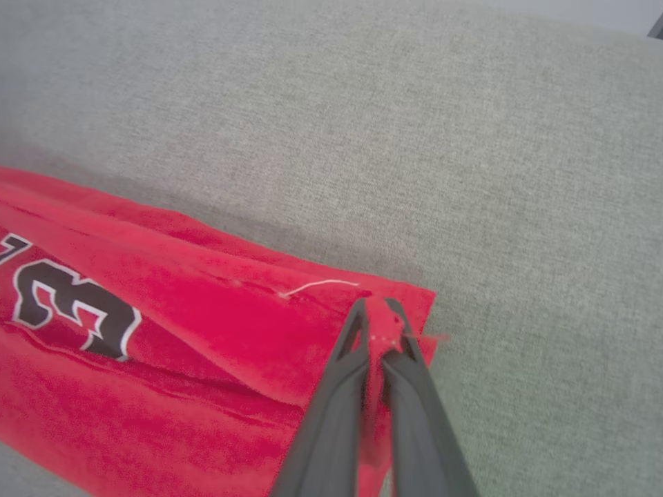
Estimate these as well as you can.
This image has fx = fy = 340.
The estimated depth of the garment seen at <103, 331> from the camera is 7.1 inches.
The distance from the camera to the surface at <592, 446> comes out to 5.3 inches.
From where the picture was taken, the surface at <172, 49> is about 9.9 inches away.
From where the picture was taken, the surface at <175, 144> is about 8.6 inches away.
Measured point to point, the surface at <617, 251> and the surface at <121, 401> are 10.1 inches apart.
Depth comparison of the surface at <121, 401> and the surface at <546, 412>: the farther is the surface at <121, 401>.
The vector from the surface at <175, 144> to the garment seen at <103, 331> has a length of 4.5 inches.
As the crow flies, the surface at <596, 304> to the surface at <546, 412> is 2.3 inches.
